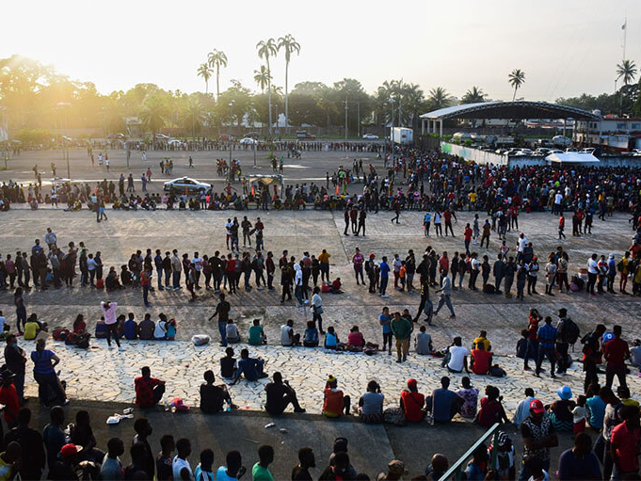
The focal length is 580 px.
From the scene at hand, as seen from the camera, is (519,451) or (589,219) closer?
(519,451)

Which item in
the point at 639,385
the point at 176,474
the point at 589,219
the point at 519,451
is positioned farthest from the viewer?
the point at 589,219

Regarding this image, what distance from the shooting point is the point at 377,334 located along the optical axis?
14170mm

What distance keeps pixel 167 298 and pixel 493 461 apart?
12.3 meters

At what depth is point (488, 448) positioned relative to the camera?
6.83 metres

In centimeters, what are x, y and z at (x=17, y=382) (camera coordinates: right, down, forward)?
(-482, 226, 913)

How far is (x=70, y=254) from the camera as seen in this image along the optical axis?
17.7m

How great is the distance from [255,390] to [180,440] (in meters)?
3.65

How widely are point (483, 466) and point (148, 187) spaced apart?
36204 millimetres

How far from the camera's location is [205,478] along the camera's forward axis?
6.07 meters

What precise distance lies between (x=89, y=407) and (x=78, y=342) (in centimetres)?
366

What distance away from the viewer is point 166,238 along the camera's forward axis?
23732 millimetres

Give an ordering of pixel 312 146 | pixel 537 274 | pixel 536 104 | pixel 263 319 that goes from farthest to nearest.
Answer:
pixel 312 146, pixel 536 104, pixel 537 274, pixel 263 319

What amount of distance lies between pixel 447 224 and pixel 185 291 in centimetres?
1196

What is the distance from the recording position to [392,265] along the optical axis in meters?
19.0

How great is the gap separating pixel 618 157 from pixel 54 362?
4407 cm

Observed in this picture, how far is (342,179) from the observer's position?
38951 millimetres

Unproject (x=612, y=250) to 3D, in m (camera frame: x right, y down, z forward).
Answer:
(11.06, 0.39, 22.31)

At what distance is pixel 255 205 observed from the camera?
104 ft

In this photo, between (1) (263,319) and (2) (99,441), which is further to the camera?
(1) (263,319)

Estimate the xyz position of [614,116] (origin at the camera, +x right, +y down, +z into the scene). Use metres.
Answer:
(37.75, -15.98, 75.66)

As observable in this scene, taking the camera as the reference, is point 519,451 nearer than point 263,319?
Yes

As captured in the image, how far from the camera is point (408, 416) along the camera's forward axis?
8627mm
